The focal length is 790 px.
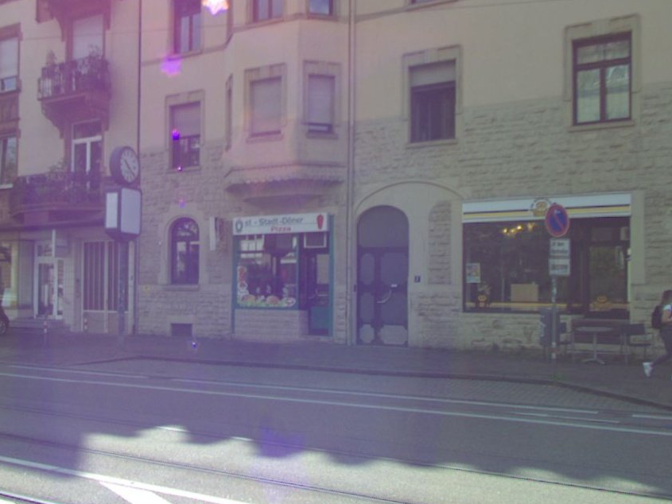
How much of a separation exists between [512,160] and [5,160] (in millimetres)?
18405

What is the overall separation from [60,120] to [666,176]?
18117 mm

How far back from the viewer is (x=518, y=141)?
19.8m

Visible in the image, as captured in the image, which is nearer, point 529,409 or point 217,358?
point 529,409

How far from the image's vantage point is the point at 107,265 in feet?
83.4

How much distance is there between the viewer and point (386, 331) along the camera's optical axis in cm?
2115

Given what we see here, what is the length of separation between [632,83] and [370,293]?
7.53 metres

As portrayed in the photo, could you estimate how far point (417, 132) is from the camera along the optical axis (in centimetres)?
2153

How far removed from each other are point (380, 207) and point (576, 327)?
17.8ft

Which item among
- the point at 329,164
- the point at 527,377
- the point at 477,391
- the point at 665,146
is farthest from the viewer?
the point at 329,164

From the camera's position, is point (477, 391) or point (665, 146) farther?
point (665, 146)

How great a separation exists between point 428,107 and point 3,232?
1458cm

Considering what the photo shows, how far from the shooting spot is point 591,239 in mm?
19971

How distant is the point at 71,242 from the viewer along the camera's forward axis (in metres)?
25.8

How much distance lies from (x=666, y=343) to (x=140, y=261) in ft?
49.0

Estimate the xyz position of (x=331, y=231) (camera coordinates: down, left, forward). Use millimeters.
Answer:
(-533, 184, 21614)

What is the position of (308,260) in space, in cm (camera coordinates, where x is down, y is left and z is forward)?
(27, 92, 2585)

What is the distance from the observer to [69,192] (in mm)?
25150

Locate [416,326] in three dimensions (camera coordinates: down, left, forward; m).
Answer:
(1.82, -1.91, 20.59)

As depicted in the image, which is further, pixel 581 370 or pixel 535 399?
pixel 581 370

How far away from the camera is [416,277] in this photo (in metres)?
20.6

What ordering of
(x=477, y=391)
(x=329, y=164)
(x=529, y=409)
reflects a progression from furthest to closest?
(x=329, y=164)
(x=477, y=391)
(x=529, y=409)

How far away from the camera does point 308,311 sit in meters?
22.3
